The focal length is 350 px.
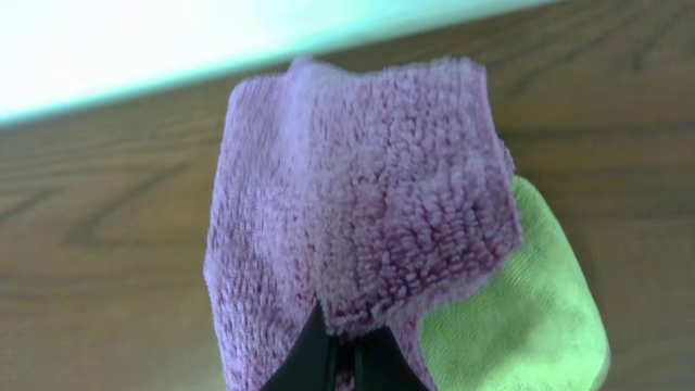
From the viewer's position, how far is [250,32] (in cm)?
26.9

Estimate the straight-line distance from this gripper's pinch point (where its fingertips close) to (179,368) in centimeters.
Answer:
20.8

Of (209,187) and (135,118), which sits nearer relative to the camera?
(209,187)

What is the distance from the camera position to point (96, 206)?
278 millimetres

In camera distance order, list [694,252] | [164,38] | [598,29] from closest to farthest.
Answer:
1. [694,252]
2. [598,29]
3. [164,38]

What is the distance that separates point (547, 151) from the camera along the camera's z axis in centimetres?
22.8

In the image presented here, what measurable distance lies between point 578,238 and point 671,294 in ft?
0.19

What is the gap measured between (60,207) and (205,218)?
0.13 meters

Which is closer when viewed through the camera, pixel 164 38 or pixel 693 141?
pixel 693 141

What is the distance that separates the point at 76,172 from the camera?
287 mm

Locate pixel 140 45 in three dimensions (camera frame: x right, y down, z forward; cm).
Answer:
(-15.9, -11.6, 27.2)

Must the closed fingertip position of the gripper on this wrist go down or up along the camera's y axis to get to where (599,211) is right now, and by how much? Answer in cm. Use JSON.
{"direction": "up", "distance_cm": 2.4}

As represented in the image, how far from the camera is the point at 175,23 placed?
0.845 ft

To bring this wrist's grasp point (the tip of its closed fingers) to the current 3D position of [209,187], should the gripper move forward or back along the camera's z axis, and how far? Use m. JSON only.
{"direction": "forward", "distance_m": 0.169}

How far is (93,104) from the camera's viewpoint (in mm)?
297

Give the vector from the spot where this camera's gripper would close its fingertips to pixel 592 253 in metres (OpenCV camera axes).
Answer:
(0.152, 0.002, 0.118)

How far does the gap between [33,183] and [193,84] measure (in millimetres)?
161

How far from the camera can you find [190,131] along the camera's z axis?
0.28m

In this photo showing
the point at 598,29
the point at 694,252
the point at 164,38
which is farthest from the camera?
the point at 164,38

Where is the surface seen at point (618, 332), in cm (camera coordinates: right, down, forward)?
(16.0, 8.1, 20.4)

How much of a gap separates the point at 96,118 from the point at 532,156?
0.34 m

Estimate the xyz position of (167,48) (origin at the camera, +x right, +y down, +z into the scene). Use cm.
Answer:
(-13.9, -11.5, 27.6)

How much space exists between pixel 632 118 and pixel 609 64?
0.129ft

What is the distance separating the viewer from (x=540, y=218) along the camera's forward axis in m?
0.21

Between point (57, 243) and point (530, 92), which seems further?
point (57, 243)

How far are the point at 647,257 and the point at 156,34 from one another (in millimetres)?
365

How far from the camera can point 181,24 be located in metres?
0.26
